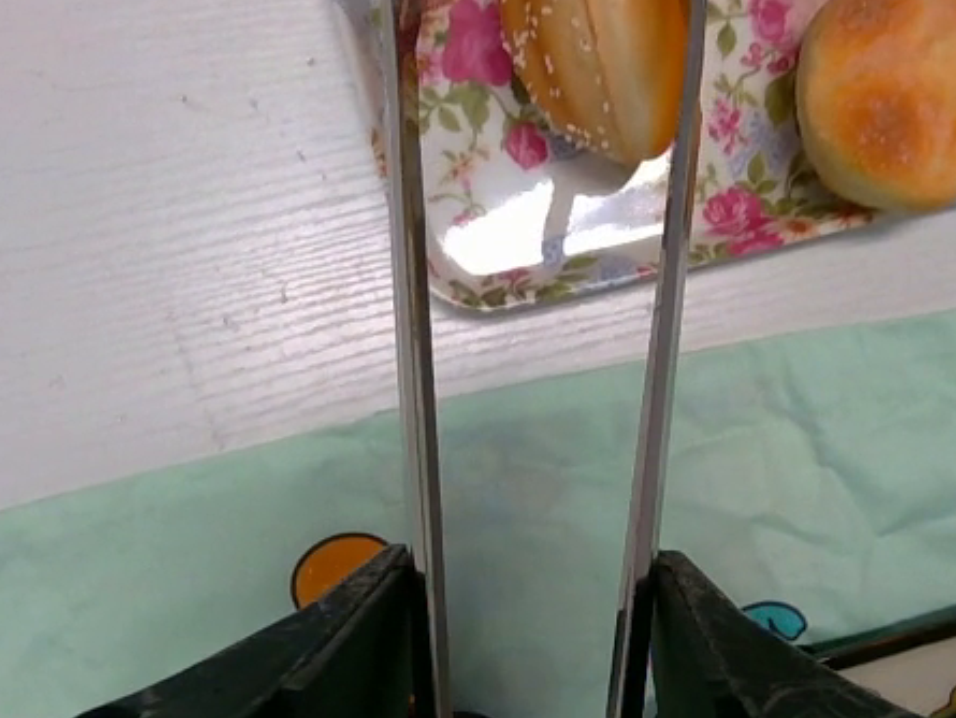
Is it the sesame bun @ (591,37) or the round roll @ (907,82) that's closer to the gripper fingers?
The sesame bun.

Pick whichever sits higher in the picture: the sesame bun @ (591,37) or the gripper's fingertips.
The sesame bun @ (591,37).

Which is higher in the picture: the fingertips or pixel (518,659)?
The fingertips.

